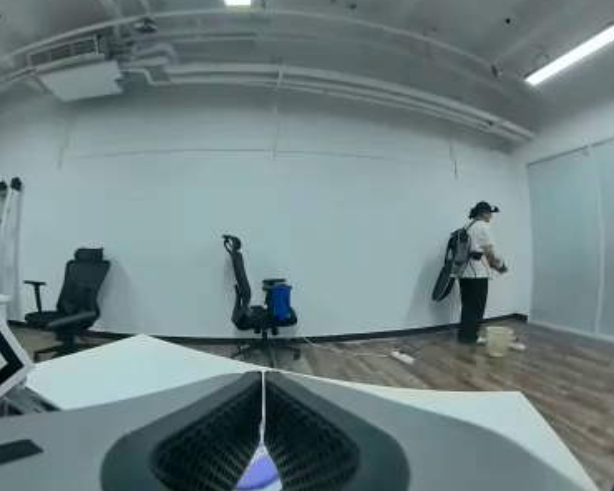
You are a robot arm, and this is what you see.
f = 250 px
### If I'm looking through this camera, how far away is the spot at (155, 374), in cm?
about 39.6 centimetres

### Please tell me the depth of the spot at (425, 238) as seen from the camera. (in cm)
about 301.2 centimetres

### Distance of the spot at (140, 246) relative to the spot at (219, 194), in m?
about 0.989 metres

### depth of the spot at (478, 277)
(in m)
about 2.510 metres

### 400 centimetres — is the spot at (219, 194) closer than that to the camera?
yep

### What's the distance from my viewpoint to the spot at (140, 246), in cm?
about 218.6 centimetres

